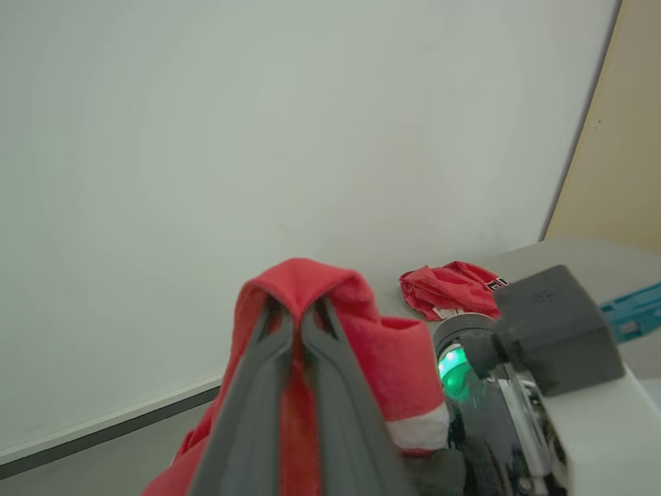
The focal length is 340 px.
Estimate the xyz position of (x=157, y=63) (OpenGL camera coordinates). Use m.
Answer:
(-0.279, 0.300, -0.518)

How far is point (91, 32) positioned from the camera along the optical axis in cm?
45.0

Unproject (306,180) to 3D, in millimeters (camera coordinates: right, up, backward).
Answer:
(-55, 154, -780)

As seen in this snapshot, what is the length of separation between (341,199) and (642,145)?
1169 millimetres

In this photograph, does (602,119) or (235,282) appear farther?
(602,119)

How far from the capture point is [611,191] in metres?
1.37

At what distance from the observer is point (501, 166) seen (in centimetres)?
126.7

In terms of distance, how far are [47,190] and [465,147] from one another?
1.09 meters

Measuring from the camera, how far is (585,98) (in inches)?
57.93

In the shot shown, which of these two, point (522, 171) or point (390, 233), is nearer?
point (390, 233)

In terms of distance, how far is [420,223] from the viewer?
1098mm

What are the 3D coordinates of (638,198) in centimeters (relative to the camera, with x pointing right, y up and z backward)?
(111.1, 17.7, -131.2)

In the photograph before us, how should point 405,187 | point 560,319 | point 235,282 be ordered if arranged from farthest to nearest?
1. point 405,187
2. point 235,282
3. point 560,319

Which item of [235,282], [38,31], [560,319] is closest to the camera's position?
[560,319]

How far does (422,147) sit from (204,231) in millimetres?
649

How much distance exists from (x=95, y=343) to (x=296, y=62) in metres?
0.68

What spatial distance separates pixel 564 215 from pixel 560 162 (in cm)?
23.6

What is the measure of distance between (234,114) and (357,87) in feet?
1.01

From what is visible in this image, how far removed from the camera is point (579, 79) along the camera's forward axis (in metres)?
1.39

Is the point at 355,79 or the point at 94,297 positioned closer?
the point at 94,297

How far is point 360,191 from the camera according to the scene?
2.935 feet

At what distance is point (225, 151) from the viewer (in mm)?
639

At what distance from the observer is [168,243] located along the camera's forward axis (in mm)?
623
